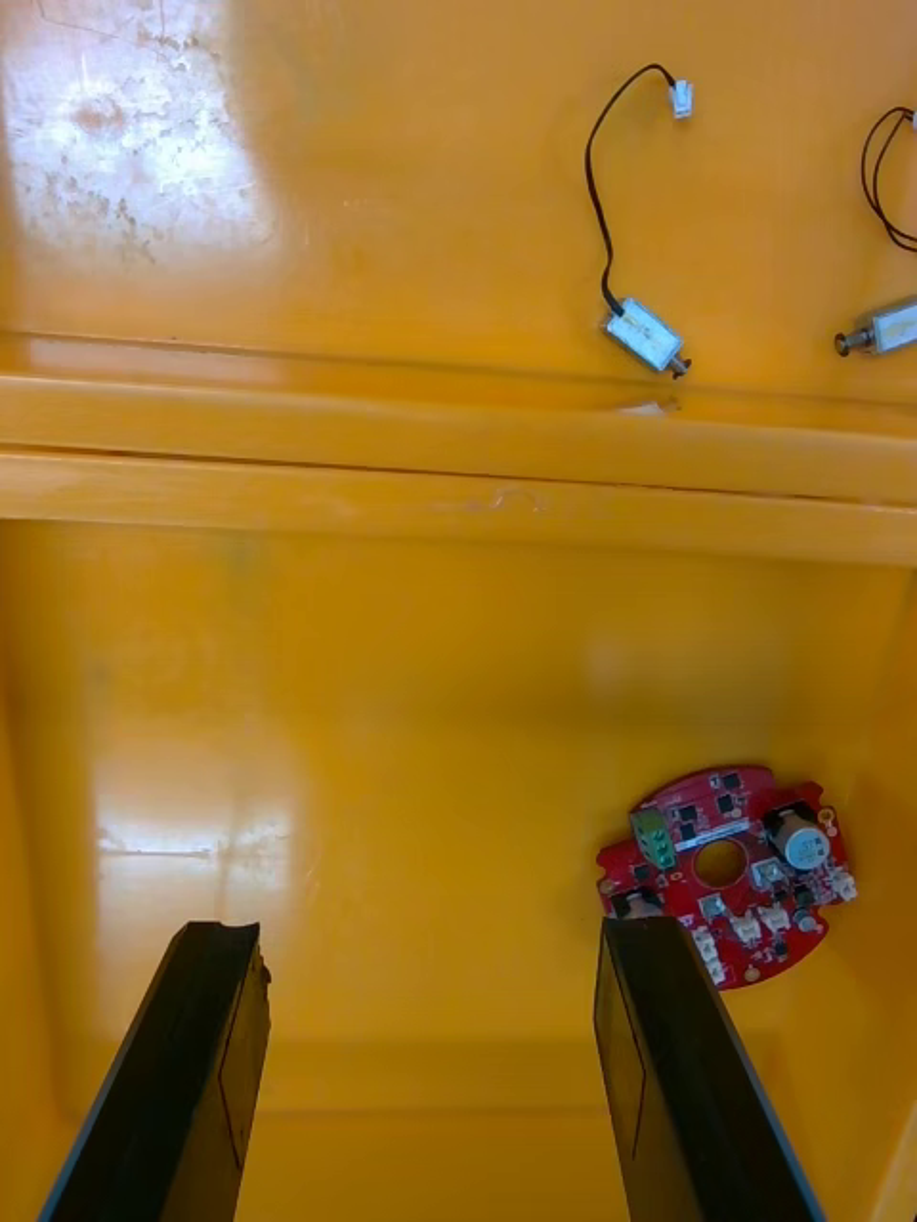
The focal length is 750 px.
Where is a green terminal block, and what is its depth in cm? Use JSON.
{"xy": [650, 829], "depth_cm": 26.3}
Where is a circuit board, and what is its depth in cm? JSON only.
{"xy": [753, 875], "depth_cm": 27.4}
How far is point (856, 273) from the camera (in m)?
0.218
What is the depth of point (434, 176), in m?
0.202
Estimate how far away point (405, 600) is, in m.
0.243
